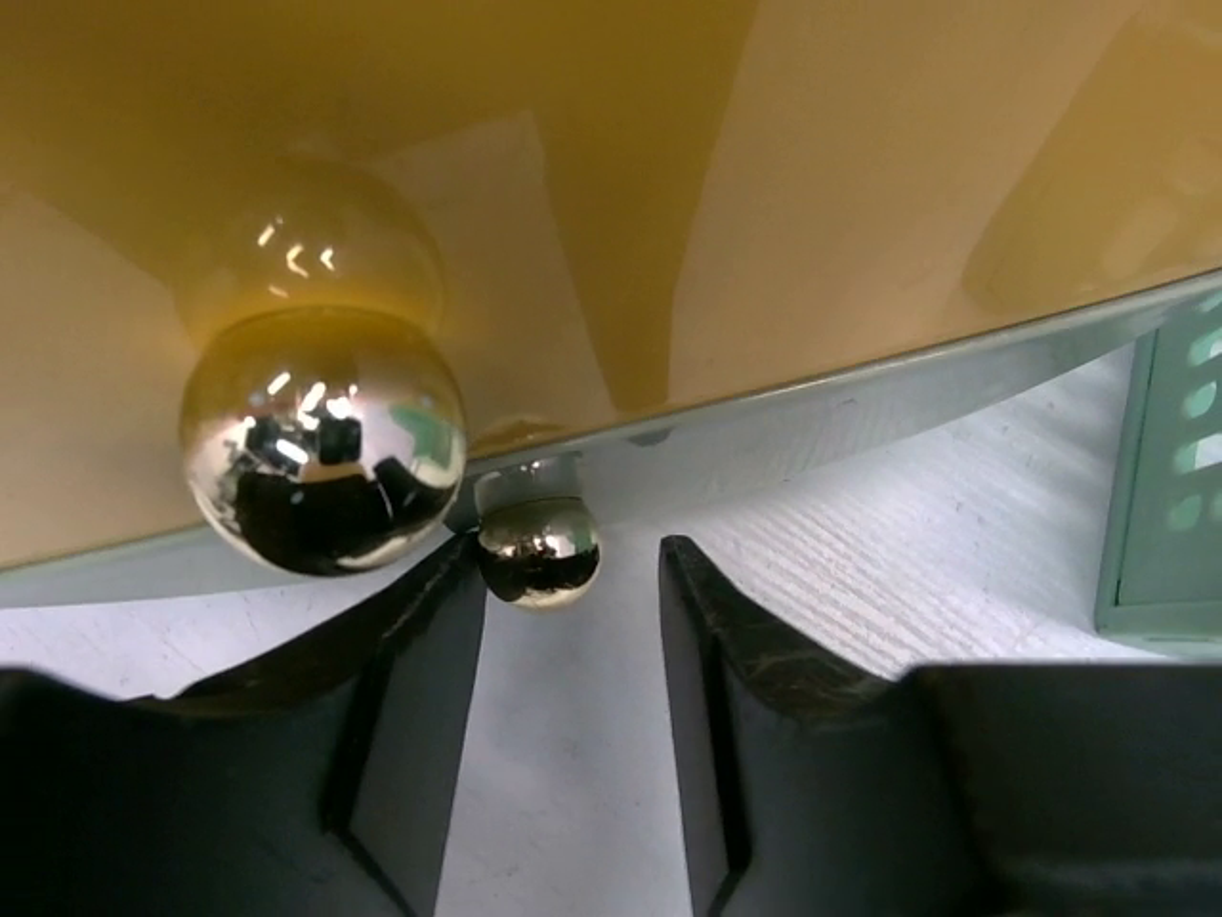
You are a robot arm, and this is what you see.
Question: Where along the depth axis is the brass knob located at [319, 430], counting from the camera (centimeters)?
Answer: Approximately 7.1 centimeters.

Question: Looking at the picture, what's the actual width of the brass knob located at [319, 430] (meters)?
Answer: Approximately 0.027 meters.

